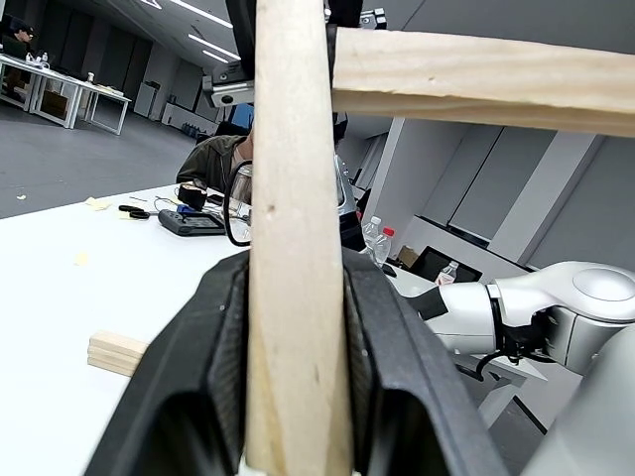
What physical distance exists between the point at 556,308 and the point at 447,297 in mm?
97

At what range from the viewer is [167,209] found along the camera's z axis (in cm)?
74.8

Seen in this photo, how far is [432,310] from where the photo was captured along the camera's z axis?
33.5 centimetres

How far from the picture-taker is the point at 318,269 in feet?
0.224

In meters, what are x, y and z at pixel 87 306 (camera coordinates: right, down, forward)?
(-0.306, 0.081, 0.410)

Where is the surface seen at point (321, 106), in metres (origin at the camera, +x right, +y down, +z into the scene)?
(0.002, -0.040, 0.084)

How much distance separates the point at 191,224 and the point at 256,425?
73.7cm

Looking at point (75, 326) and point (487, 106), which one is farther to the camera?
point (75, 326)

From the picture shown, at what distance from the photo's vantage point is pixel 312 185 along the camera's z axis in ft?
0.248

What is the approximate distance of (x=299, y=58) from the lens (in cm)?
9.0

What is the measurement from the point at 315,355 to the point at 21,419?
344mm

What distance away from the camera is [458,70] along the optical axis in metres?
0.119

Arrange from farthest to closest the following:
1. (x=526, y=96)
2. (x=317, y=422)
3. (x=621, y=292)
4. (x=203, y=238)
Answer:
(x=203, y=238) → (x=621, y=292) → (x=526, y=96) → (x=317, y=422)

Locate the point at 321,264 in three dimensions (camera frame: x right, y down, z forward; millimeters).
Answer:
(2, 4, 69)

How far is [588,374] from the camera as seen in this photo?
0.919ft

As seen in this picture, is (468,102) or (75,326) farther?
(75,326)

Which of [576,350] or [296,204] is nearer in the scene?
[296,204]

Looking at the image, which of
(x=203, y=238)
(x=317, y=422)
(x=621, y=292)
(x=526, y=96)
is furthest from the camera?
(x=203, y=238)

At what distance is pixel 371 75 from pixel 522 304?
11.76 inches

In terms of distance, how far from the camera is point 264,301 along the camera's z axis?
6.6cm

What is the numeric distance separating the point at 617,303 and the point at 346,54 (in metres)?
0.330

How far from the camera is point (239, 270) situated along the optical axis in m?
0.072

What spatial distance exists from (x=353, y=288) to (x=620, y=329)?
1.115ft
